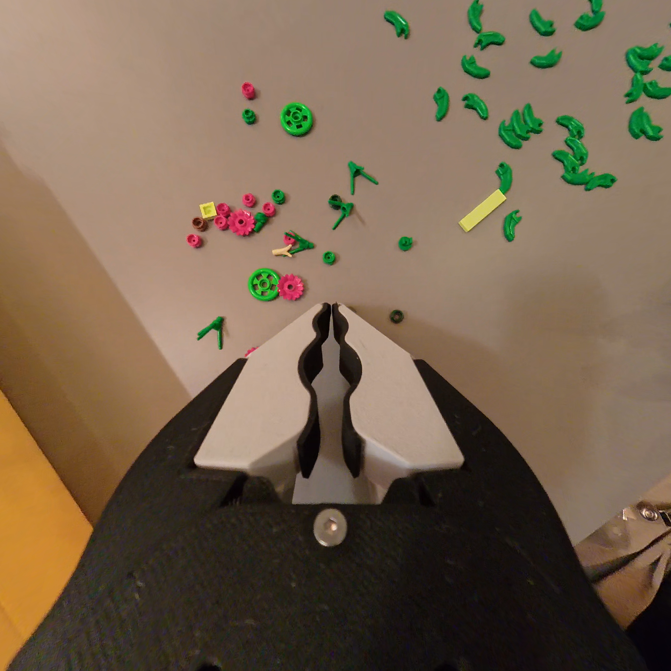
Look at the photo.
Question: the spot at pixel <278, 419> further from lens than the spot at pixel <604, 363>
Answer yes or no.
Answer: no

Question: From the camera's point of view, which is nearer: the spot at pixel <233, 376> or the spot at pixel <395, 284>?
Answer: the spot at pixel <233, 376>

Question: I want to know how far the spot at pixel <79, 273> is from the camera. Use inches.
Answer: 6.3 inches

